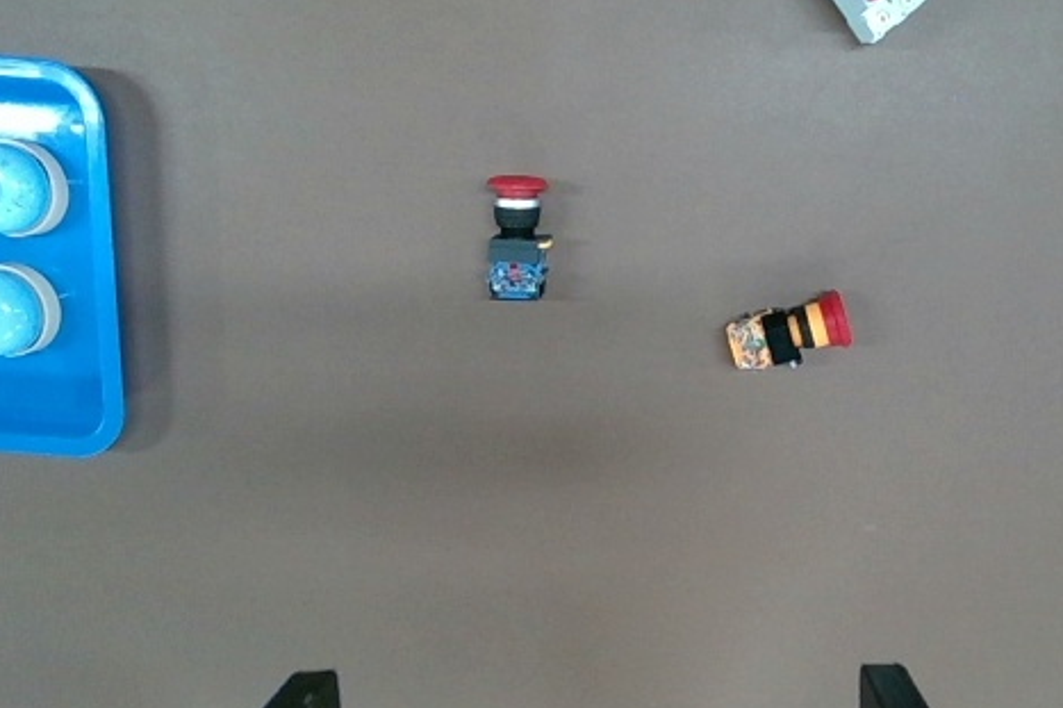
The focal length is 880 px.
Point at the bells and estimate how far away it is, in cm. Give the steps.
Pixel: (5, 187)
Edge pixels: (9, 142), (9, 235)
Size in pixels = 235 - 142 = 93 px
Real size ≈ 6.0 cm
Depth = focal length * real size / size in pixels = 880 * 6.0 / 93 = 56.8 cm
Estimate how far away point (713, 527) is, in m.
0.627
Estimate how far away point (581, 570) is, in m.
0.639
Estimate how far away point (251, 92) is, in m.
0.575
